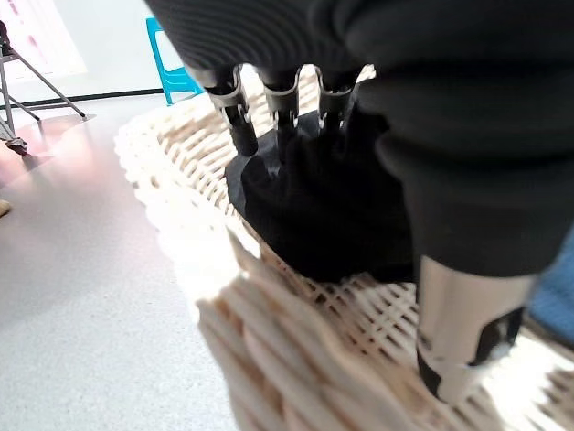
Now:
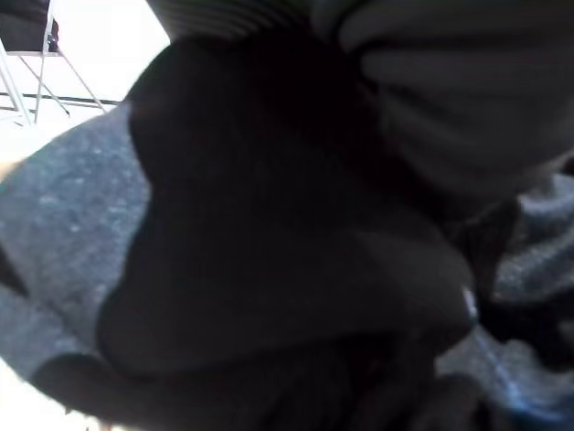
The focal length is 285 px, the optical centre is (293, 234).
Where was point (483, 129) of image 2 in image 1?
on the gripper
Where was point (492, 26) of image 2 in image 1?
on the gripper
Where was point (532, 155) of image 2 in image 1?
on the gripper
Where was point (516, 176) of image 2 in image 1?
on the gripper
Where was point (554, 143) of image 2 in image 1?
on the gripper
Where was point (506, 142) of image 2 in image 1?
on the gripper
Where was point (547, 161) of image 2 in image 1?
on the gripper
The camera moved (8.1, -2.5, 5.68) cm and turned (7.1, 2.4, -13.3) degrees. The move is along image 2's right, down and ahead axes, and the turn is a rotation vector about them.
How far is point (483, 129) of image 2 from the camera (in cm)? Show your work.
In image 1: it moves with the camera, so can't triangulate
Depth: about 6.3 cm
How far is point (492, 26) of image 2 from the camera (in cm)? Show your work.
In image 1: it moves with the camera, so can't triangulate
Depth: about 4.5 cm
